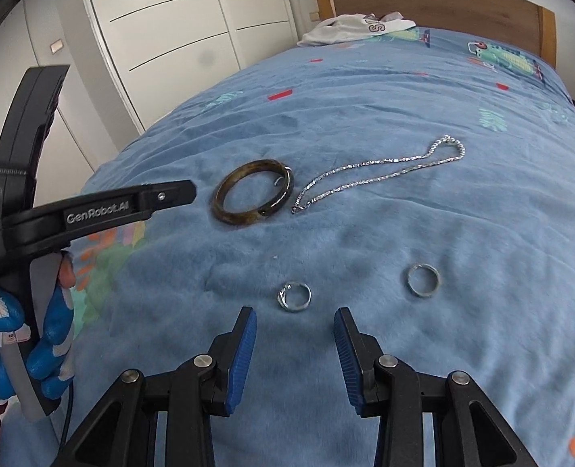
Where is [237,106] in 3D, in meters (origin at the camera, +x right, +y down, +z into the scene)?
(-0.092, -0.231, 0.404)

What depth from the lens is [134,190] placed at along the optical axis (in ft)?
0.345

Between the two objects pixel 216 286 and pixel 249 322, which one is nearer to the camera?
pixel 249 322

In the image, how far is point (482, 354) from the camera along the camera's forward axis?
87mm

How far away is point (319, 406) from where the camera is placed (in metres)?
0.099

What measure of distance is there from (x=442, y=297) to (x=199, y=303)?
15.4cm

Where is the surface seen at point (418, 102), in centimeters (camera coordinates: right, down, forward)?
(18.5, -19.3, 28.7)

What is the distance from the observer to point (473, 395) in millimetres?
47

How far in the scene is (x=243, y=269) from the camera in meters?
0.169

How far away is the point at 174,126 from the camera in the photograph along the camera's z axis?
18.65 inches

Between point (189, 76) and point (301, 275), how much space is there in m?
1.279

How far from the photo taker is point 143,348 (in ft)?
0.483

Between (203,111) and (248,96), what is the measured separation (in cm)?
10.6

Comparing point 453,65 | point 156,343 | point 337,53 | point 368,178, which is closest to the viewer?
point 156,343

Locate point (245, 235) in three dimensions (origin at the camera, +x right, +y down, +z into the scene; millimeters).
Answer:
(-32, 1, 188)

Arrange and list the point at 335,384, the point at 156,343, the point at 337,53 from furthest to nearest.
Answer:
1. the point at 337,53
2. the point at 156,343
3. the point at 335,384

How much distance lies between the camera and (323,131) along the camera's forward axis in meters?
0.260

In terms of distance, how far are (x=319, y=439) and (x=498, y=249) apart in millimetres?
157

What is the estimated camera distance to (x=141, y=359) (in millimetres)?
141

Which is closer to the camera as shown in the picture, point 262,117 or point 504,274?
point 504,274

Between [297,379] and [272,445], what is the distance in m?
0.039

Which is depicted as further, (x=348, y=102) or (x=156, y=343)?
(x=348, y=102)

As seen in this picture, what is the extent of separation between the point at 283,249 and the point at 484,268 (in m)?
0.135
